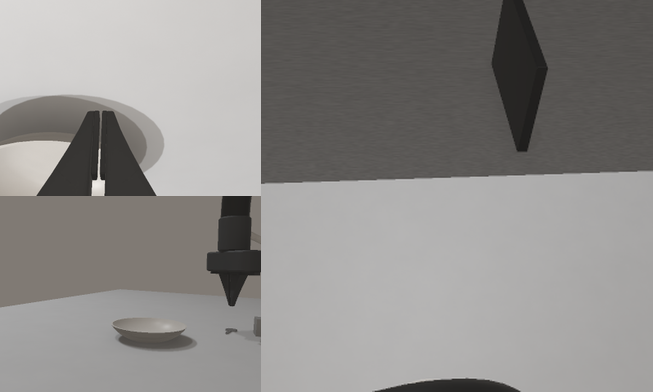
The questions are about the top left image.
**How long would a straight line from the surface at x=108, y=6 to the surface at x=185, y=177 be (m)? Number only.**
0.219

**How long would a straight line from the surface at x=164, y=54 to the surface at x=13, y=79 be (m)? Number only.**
0.101

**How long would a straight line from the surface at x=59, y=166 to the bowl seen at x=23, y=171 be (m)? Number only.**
0.215

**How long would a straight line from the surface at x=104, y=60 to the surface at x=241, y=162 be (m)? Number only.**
0.184

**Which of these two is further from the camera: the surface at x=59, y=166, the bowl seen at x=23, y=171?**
bowl seen at x=23, y=171

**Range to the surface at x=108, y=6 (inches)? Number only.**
6.7

